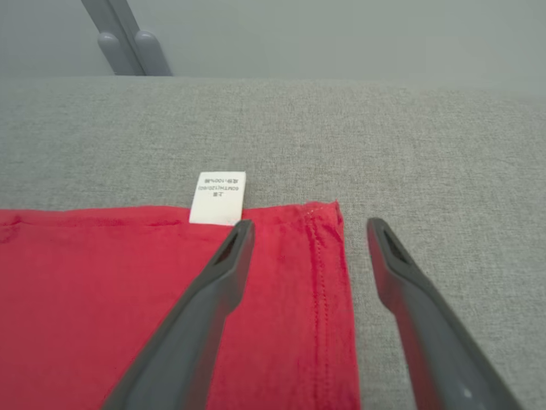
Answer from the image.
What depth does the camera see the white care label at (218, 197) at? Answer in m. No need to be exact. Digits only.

0.15

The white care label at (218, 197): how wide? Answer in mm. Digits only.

27

